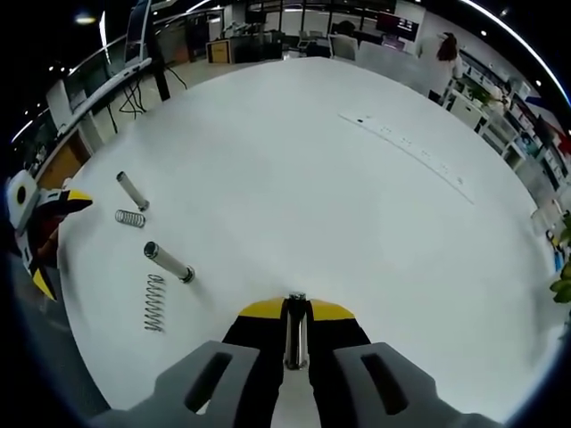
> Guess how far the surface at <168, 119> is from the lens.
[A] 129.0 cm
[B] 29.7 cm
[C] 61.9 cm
[B] 29.7 cm
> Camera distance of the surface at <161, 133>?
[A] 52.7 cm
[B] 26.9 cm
[B] 26.9 cm
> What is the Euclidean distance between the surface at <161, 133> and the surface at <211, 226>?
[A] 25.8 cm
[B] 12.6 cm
[A] 25.8 cm
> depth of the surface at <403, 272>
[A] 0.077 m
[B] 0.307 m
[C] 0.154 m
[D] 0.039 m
[C] 0.154 m
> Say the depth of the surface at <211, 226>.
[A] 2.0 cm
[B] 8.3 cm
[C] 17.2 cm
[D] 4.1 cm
[C] 17.2 cm
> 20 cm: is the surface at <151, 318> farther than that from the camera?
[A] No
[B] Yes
[A] No
